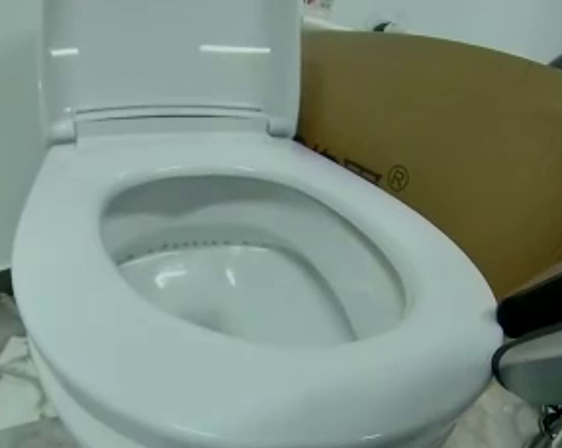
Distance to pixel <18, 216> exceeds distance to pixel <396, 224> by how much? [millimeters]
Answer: by 393mm
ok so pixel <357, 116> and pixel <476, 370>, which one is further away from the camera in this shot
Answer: That would be pixel <357, 116>.
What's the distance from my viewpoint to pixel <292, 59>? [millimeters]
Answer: I'd estimate 499mm.
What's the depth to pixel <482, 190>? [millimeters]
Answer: About 318mm from the camera.
